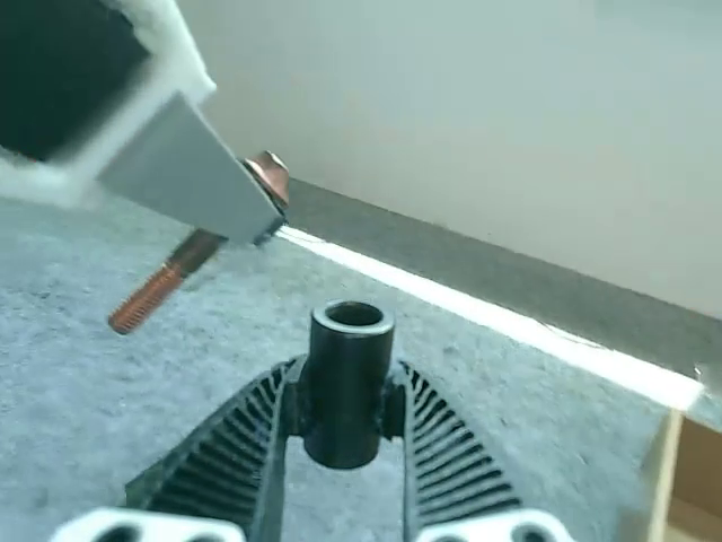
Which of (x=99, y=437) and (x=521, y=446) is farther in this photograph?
(x=521, y=446)

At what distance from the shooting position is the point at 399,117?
49.0 centimetres

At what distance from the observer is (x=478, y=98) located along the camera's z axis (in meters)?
0.447

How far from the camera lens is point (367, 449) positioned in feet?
0.375

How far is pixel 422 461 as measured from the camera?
0.291ft

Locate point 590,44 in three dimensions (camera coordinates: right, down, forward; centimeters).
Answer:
(16.5, -17.4, 39.0)

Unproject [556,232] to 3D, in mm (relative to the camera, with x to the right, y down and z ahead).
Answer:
(167, -36, 465)

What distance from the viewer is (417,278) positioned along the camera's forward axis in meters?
0.426

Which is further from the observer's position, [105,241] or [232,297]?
[105,241]

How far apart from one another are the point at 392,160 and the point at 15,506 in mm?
403

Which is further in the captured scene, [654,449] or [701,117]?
[701,117]

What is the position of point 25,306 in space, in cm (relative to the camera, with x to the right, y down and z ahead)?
(-23.1, 2.3, 33.8)

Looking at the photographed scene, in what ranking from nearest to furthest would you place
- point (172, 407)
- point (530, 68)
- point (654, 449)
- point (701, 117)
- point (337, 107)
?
point (654, 449), point (172, 407), point (701, 117), point (530, 68), point (337, 107)

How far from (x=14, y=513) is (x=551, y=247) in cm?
42.8

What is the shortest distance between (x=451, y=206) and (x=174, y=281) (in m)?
0.376

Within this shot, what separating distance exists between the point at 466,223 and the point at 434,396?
0.411 m

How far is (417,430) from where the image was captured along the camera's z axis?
0.315ft

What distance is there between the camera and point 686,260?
1.389ft

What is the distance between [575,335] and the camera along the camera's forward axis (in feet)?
1.250

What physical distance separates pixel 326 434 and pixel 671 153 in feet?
1.297

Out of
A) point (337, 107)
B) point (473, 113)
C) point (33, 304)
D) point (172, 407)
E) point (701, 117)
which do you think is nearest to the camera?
point (172, 407)

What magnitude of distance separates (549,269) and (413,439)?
401mm

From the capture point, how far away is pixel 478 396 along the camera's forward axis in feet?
1.031
